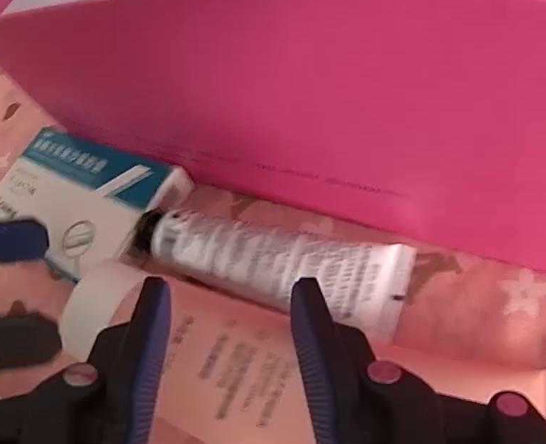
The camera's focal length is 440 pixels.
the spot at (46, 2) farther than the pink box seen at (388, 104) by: 10 cm
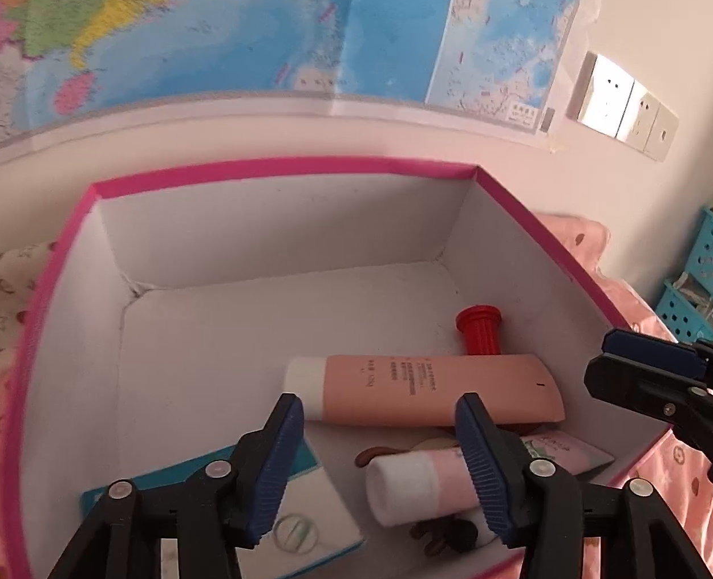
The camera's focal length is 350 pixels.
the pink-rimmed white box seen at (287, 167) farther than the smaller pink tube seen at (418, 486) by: 9 cm
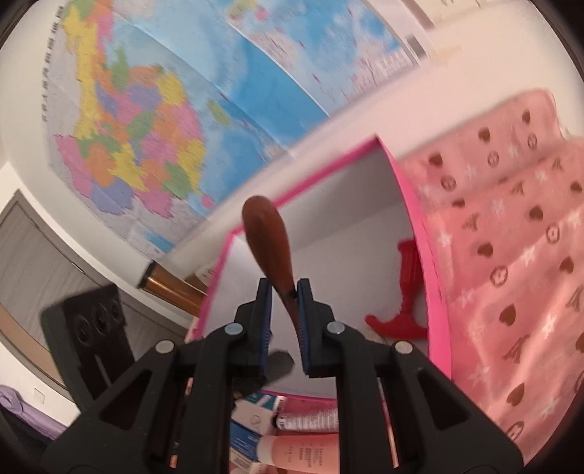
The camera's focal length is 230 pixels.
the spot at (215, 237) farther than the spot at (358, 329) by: 28 cm
